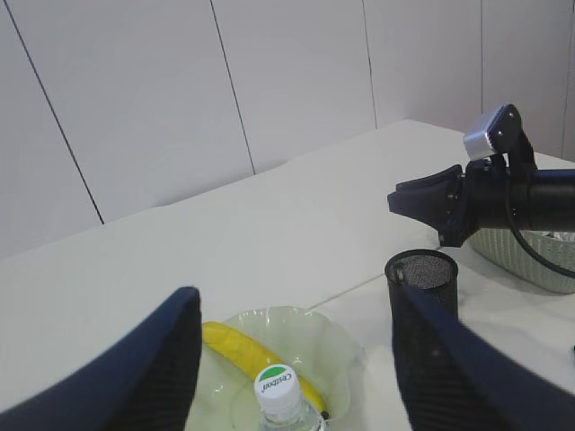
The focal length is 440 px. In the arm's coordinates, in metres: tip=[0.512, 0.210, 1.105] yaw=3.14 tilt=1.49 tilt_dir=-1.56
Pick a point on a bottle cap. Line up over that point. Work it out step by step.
Bottle cap: at (278, 386)
Going straight down, the gripper lands: below the picture
Error right in the picture ≈ -0.037 m
Error up in the picture ≈ 0.132 m
Picture right, in the arm's axes = (cos(yaw), sin(yaw)) = (cos(3.14), sin(3.14)) = (-1.000, 0.002)
Picture up, in the arm's axes = (-sin(yaw), cos(yaw)) = (-0.002, -1.000)
Move = error right · picture right + error up · picture up = -0.037 · (-1.000, 0.002) + 0.132 · (-0.002, -1.000) = (0.037, -0.132) m
Target = tip + move = (0.512, 0.210) + (0.037, -0.132) = (0.549, 0.078) m
Distance to move = √(0.037² + (-0.132)²) = 0.137 m
Lined up before the move (within 0.02 m)? 0.137 ≥ 0.02, so no
